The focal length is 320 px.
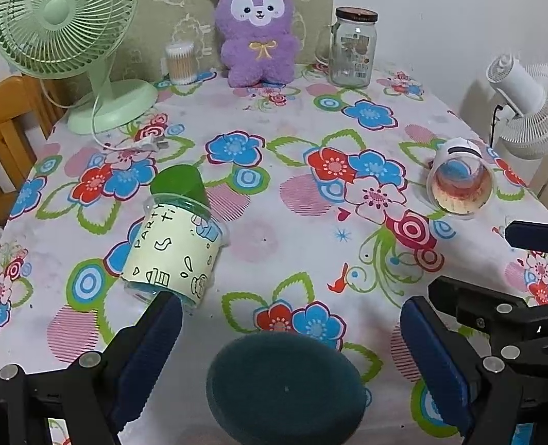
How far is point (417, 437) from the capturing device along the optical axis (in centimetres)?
16.8

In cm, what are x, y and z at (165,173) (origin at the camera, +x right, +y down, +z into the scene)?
(-10.4, -4.6, 28.8)

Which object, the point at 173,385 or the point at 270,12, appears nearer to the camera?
the point at 173,385

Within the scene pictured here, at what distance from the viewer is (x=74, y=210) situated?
0.320m

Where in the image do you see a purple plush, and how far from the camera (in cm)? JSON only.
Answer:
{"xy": [258, 29], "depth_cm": 44.6}

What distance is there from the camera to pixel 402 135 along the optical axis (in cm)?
41.0

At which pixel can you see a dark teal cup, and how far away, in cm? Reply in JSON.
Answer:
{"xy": [285, 395], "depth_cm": 10.4}

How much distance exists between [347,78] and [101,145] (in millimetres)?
414

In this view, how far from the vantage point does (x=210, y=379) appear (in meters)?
0.111

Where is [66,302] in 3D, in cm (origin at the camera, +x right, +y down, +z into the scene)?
(-19.2, 7.6, 24.2)

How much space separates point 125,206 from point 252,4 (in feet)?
1.244

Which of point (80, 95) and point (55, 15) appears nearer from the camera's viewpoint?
point (55, 15)

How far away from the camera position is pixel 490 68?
583mm

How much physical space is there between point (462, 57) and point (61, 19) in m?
0.871

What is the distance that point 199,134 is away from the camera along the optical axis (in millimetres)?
413

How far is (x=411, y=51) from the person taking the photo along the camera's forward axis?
61.8 cm

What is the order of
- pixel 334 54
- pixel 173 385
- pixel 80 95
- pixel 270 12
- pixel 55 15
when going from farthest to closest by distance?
pixel 80 95 > pixel 334 54 > pixel 270 12 > pixel 55 15 > pixel 173 385

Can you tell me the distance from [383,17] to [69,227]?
2.256 ft

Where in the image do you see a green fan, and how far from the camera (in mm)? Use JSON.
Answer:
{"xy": [67, 16], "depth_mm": 263}

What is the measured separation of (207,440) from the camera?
0.175 meters

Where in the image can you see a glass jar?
[353, 49]

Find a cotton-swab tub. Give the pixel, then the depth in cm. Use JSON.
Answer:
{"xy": [182, 63], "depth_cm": 50.3}
